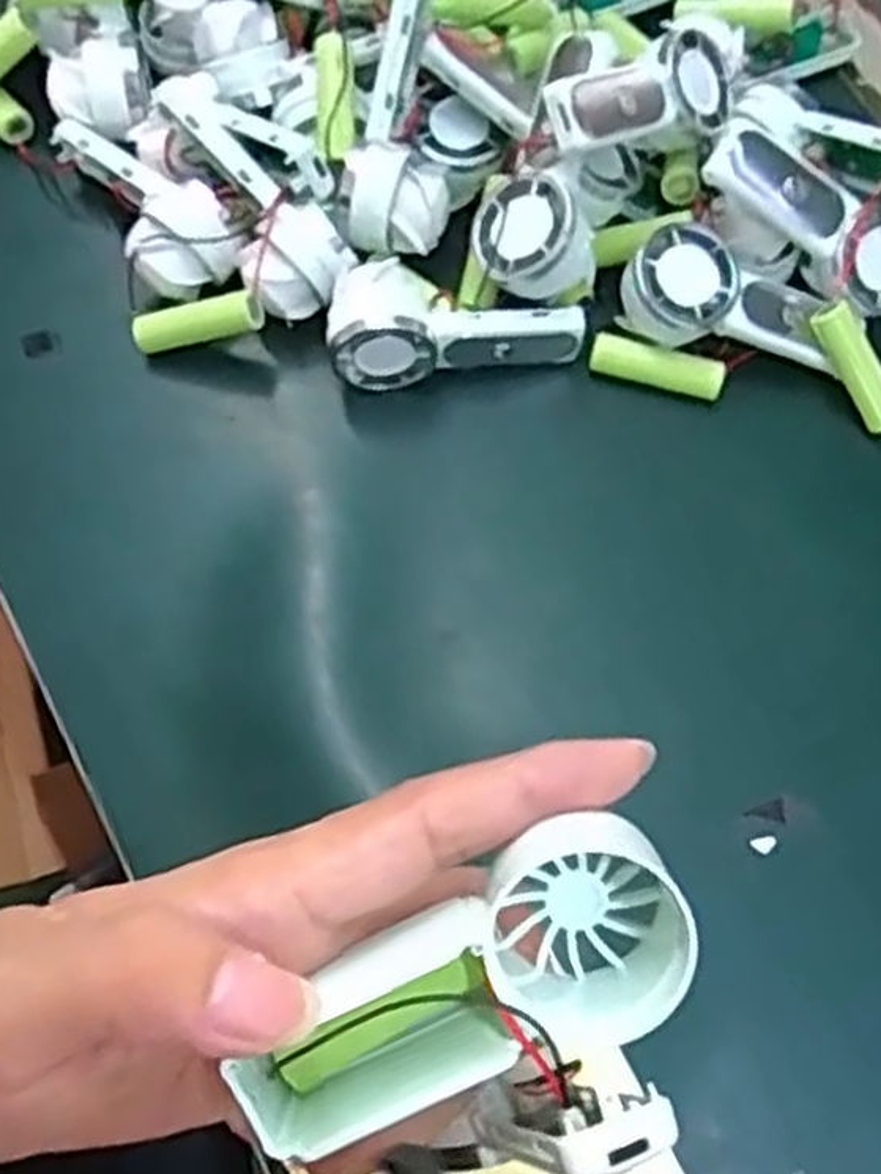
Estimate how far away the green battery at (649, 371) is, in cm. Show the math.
Opposite edges: (590, 350), (725, 383)
Real size ≈ 5.2 cm
Apparent size = √((725 - 590)² + (383 - 350)²) = 139 px
Focal length ≈ 1180 px
Distance from the camera = focal length × real size / apparent size = 1180 × 5.2 / 139 = 44.1 cm
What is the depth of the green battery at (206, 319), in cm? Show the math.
Opposite edges: (133, 341), (263, 309)
Real size ≈ 5.0 cm
Apparent size = √((263 - 133)² + (341 - 309)²) = 134 px
Distance from the camera = focal length × real size / apparent size = 1180 × 5.0 / 134 = 44.0 cm
